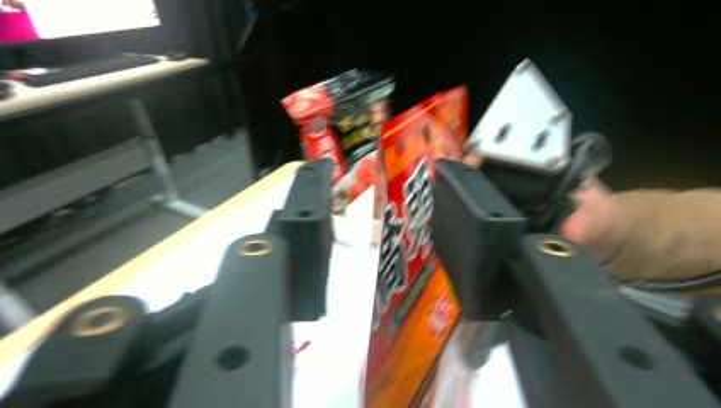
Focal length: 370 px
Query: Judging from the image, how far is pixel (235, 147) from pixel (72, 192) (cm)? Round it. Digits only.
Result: 114
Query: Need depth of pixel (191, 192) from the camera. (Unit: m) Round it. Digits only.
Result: 2.04
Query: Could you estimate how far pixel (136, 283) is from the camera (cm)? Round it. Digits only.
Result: 48
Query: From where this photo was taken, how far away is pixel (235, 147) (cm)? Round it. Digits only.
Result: 259
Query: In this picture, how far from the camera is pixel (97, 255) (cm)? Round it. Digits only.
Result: 162
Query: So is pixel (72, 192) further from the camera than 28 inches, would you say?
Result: Yep
